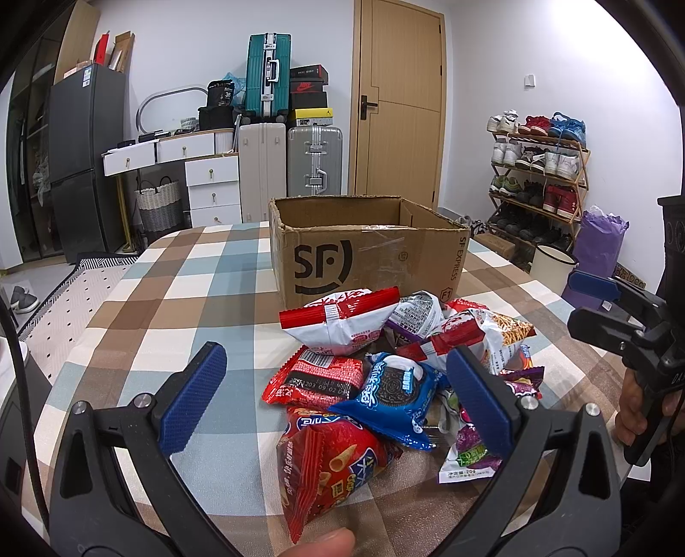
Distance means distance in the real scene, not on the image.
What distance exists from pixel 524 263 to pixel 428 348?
211.5cm

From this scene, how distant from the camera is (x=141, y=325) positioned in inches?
12.67

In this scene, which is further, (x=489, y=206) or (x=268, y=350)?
(x=489, y=206)

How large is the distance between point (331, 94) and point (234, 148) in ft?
5.147

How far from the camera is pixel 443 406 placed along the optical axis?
0.658ft

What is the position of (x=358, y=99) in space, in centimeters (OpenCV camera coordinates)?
(28.6, -209.9, 277.6)

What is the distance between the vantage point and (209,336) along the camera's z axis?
1.058 feet

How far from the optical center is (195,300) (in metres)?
0.397

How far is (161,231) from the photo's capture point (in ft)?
6.510

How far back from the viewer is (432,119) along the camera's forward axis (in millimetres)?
3012

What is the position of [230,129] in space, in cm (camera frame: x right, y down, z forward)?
(-86.1, -113.7, 181.8)

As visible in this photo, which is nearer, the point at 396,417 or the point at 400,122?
the point at 396,417

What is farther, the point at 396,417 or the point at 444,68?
the point at 444,68

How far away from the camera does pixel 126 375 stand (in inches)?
9.21

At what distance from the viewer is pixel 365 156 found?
123.25 inches

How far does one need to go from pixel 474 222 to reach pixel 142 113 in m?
3.800

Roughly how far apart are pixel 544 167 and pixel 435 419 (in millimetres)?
2048
